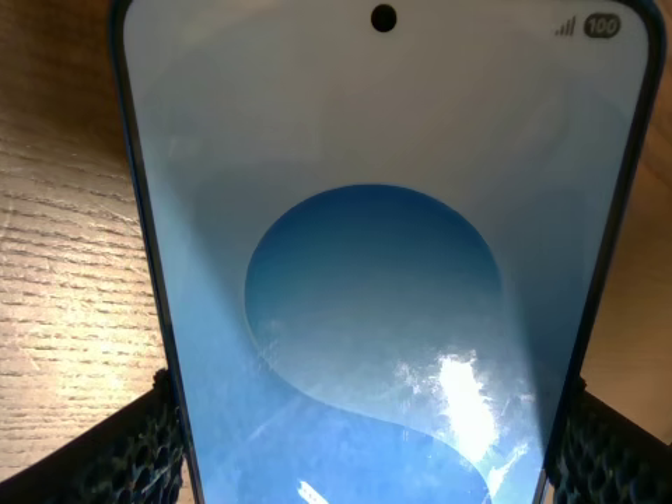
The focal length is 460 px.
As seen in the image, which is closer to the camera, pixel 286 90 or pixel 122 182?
pixel 286 90

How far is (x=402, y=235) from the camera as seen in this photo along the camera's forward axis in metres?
0.074

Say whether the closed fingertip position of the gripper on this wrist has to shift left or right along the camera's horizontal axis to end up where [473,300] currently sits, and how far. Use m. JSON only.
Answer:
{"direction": "right", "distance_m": 0.017}

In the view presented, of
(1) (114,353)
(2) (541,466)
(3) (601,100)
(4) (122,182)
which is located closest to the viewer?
(3) (601,100)

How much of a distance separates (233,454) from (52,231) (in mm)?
69

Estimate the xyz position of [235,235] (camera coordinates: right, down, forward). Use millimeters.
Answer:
(-16, -3, 77)

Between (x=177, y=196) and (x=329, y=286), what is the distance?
2.9 centimetres

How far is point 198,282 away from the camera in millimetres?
80

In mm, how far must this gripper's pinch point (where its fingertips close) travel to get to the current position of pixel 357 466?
11

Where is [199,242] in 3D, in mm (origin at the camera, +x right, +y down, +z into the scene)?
(-22, -1, 78)

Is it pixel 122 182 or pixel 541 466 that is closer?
pixel 541 466

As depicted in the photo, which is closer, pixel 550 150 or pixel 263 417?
pixel 550 150

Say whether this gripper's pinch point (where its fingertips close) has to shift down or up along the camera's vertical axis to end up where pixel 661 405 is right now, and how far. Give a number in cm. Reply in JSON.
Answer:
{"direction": "down", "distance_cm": 8.5}

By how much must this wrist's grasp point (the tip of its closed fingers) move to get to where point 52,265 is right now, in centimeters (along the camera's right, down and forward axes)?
(-7.7, -3.1, 2.4)

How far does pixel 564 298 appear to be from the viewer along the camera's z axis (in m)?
0.075

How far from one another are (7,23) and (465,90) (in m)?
0.090

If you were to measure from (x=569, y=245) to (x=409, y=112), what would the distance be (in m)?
0.034

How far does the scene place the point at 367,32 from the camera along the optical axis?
0.064 meters

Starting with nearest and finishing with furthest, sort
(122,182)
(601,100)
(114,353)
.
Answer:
(601,100)
(122,182)
(114,353)

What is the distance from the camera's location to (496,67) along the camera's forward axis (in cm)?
6.3

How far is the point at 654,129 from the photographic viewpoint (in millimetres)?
178

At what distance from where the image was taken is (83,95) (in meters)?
0.104

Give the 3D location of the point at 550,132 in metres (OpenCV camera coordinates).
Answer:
(0.032, -0.018, 0.066)

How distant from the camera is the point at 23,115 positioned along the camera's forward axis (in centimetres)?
10.1

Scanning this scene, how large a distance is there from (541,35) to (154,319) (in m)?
0.122

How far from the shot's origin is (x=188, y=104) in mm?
70
